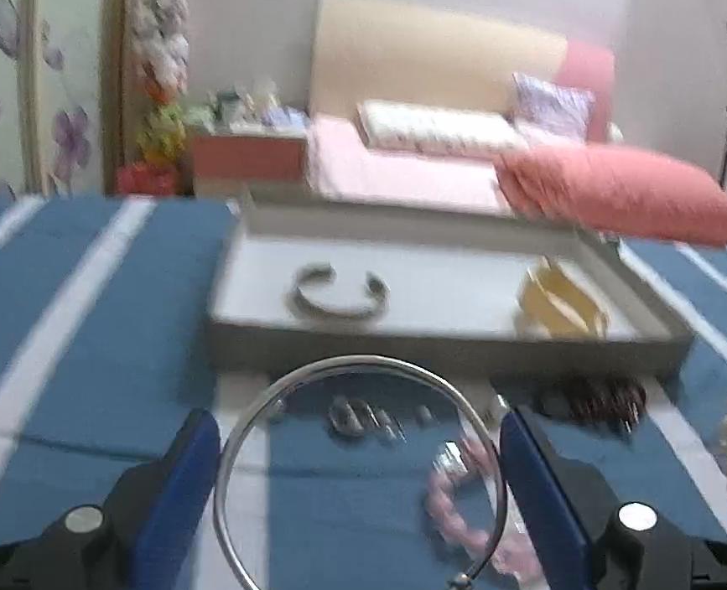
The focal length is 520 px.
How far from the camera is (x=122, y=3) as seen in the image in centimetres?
178.4

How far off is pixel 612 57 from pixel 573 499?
8.861 feet

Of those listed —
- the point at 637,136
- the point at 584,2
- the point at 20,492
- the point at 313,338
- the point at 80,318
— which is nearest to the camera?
the point at 20,492

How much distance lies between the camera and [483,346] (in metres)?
0.288

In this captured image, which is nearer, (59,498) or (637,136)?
(59,498)

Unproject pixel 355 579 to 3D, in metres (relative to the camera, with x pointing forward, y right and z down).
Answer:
(0.182, -0.003, 0.113)

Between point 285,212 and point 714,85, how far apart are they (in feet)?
10.047

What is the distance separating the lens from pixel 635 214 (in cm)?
121.7

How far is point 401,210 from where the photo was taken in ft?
1.506

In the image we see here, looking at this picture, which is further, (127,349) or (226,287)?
(226,287)

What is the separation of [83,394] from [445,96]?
86.61 inches

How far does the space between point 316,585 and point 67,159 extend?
1836 millimetres

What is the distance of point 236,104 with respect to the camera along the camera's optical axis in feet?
6.506

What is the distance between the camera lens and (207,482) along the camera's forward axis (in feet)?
0.347

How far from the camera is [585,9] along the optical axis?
6.821 feet

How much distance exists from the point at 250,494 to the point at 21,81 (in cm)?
154.3

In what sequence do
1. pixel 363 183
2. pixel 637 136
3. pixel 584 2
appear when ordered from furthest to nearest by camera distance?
pixel 637 136 → pixel 584 2 → pixel 363 183

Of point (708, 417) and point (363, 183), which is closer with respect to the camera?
point (708, 417)

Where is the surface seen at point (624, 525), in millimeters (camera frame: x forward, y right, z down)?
(69, 42, 37)

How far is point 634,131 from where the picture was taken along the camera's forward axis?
2414mm

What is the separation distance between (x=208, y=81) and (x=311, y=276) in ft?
6.698

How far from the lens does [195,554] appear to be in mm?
180

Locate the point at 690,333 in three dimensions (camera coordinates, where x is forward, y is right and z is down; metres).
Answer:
(0.314, 0.233, 0.028)
